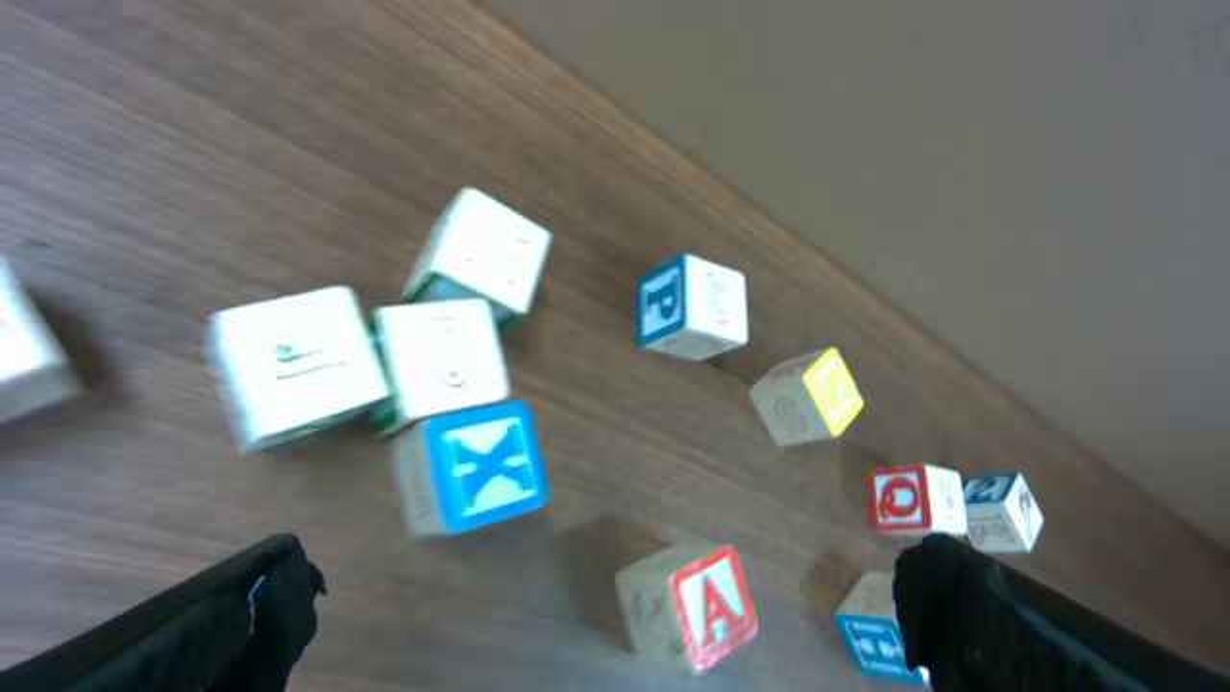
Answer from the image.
Would the red-faced cube located at (x=915, y=491) need a longer hook than the blue-lettered cube located at (x=467, y=454) to pull it in to the camera?

Yes.

In a Cartesian frame with y pointing up over the image, would subtracting the y of the green-faced cube located at (x=485, y=250) from the y of the blue-lettered cube located at (x=467, y=454) give a positive or negative number?

Negative.

Suppose each object is pasted where the other one was. Is the red-faced cube located at (x=915, y=491) now to the left or right of the green-faced cube located at (x=485, y=250)?

Left.

To get the red-faced cube located at (x=915, y=491) sliding toward the blue-lettered cube located at (x=467, y=454), which side of it do I hit, left or right, camera view?

Right.

Consider two claims. First: the green-faced cube located at (x=485, y=250) is farther from the lens than the red-faced cube located at (x=915, y=491). Second: the red-faced cube located at (x=915, y=491) is farther from the lens than the green-faced cube located at (x=485, y=250). Which one is wrong, the first claim or the second claim?

The first claim.

